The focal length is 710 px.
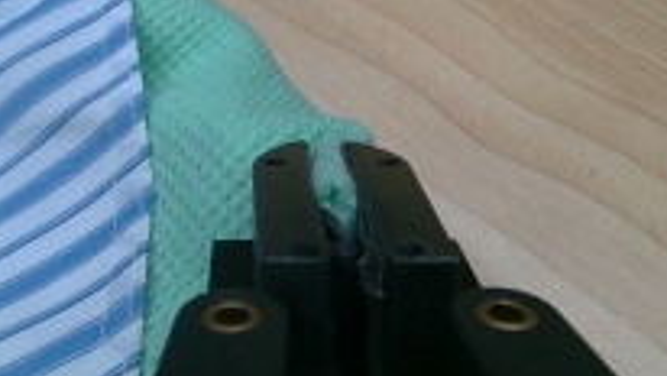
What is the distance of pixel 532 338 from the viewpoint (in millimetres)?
68

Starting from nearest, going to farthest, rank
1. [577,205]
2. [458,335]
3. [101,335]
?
[458,335], [101,335], [577,205]

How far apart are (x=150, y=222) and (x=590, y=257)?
0.09 m

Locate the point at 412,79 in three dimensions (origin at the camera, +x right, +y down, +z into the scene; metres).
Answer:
(0.018, -0.025, 0.166)

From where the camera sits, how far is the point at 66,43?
0.14 meters

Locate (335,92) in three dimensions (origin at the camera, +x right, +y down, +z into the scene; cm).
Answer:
(0.0, -2.2, 16.3)

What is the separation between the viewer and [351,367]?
83 mm

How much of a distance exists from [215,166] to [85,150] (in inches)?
1.35

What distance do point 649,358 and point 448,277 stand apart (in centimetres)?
8.4

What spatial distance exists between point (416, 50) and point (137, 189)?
0.256 ft

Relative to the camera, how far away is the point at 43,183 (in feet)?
0.42

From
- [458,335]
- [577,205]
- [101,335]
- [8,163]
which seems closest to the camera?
[458,335]

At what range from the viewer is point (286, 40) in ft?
0.55

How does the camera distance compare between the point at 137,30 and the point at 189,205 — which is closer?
the point at 189,205

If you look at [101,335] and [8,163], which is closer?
[101,335]

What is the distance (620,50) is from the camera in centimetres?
17.3

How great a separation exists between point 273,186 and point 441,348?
0.03 meters

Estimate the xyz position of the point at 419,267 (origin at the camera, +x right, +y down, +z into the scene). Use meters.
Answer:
(0.009, 0.008, 0.074)

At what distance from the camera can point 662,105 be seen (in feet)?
0.55

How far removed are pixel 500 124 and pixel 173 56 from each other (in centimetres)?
7.4

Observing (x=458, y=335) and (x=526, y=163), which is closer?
(x=458, y=335)

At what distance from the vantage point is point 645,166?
15.9 centimetres

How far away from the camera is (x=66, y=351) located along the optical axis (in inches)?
4.33
